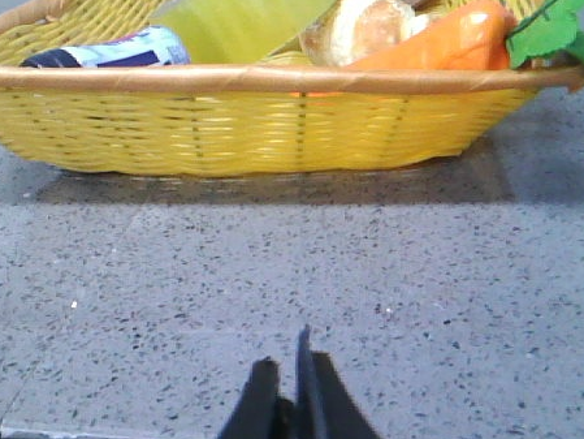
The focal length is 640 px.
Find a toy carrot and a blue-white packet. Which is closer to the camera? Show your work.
Toy carrot: at (442, 44), depth ~ 26.3 cm
Blue-white packet: at (108, 55), depth ~ 32.3 cm
Depths: 26.3 < 32.3
Closer: toy carrot
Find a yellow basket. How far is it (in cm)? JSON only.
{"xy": [259, 128], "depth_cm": 27.5}
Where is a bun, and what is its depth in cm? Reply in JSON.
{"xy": [370, 24], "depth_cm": 37.0}
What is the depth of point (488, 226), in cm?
26.6
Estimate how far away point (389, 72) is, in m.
0.246
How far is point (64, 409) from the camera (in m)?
0.198
